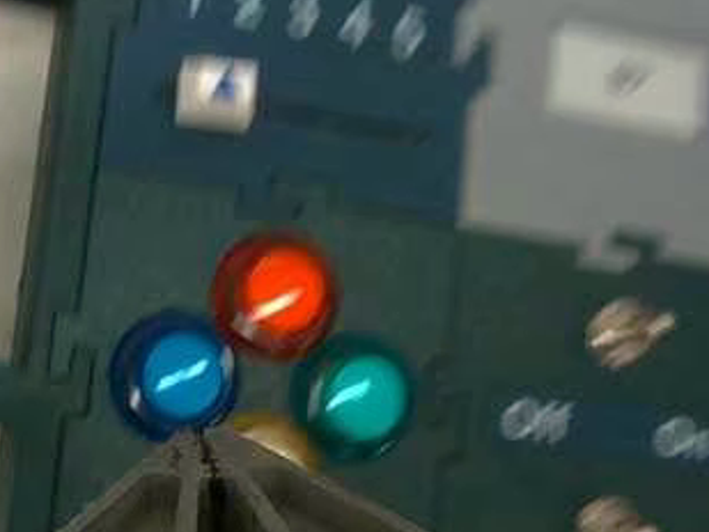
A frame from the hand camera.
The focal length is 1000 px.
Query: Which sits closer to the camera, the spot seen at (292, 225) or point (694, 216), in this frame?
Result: The spot seen at (292, 225)
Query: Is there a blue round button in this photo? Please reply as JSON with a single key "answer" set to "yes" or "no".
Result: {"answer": "yes"}
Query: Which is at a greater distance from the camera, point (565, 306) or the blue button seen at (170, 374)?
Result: Point (565, 306)
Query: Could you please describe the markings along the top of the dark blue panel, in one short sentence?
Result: There is a row of pale, blurry numerals along the top of the panel.
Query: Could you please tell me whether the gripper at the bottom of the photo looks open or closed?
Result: It looks closed.
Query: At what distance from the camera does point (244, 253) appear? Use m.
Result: Roughly 0.253 metres
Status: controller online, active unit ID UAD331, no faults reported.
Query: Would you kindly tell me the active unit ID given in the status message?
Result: UAD331
